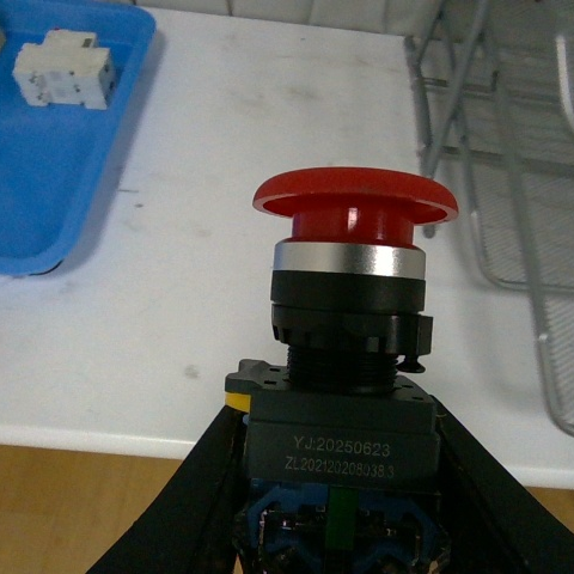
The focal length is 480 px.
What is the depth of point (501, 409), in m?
0.33
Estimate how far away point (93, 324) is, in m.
0.34
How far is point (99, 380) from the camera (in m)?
0.32
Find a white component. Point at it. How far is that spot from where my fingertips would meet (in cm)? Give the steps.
Where the fingertips would meet: pixel (323, 394), depth ~ 10.2 cm
White component: pixel (60, 71), depth ~ 43.2 cm
Ahead = object depth - fingertip depth = 43.2 - 10.2 = 33.0 cm
Right of the fingertips ~ -21.1 cm
Down from the fingertips ~ -22.5 cm
Distance = sqrt(ahead**2 + right**2 + down**2) = sqrt(33.0**2 + (-21.1)**2 + (-22.5)**2) = 45.2 cm
